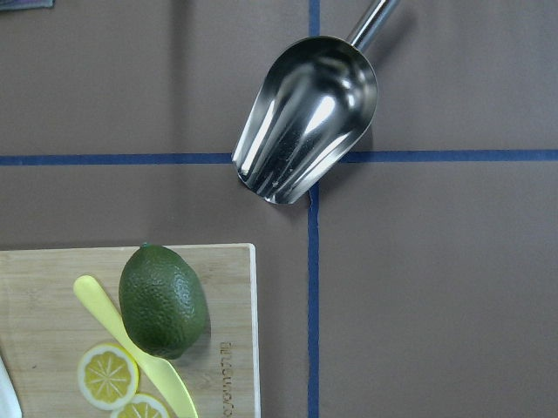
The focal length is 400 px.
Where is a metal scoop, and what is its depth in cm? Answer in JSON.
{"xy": [315, 104], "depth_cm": 35.1}
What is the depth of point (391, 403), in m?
0.36
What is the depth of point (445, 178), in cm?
36.5
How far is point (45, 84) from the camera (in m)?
0.40
